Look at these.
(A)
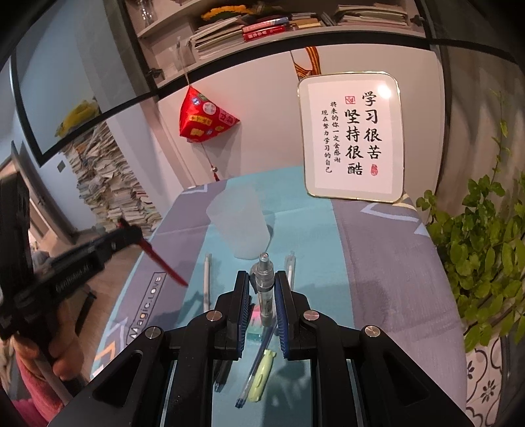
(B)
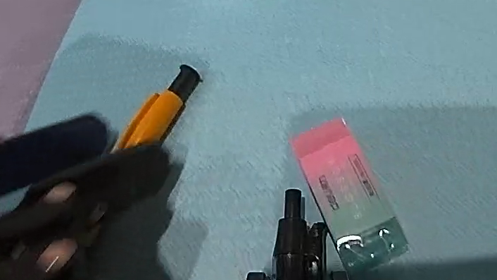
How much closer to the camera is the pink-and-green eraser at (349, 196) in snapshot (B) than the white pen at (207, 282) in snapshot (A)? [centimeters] 17.3
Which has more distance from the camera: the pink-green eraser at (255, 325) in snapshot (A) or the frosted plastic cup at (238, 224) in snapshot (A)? frosted plastic cup
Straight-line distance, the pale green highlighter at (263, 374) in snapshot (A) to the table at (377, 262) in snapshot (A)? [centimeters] 20.4
